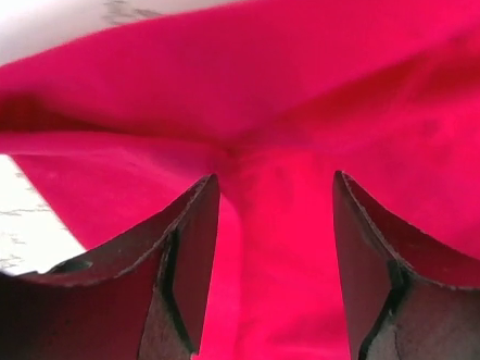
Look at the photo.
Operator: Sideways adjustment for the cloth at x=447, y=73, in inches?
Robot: Right 2.9 inches.
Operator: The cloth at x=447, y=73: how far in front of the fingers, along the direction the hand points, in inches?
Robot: 2.1 inches.
